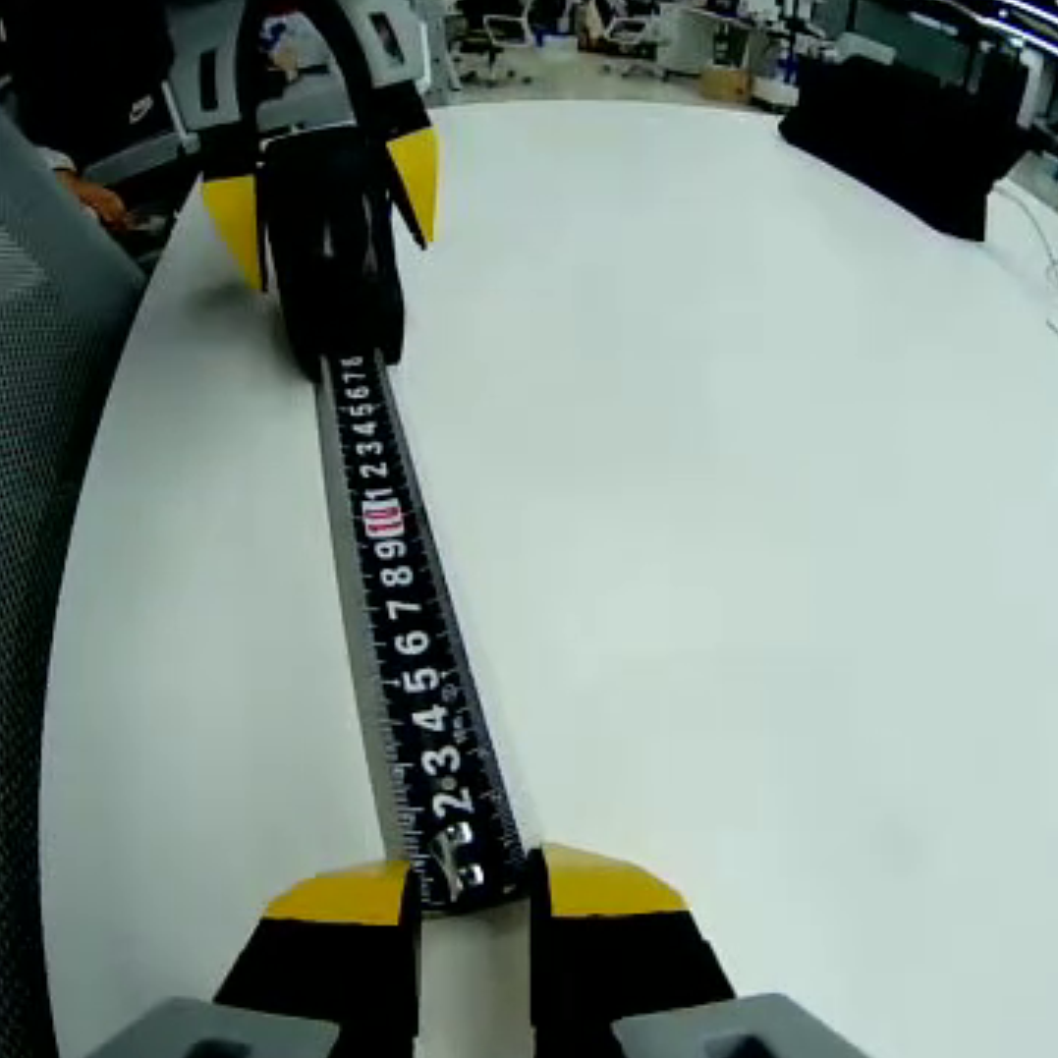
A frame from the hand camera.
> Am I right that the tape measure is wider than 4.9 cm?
no
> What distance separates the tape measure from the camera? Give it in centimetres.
13.8 cm
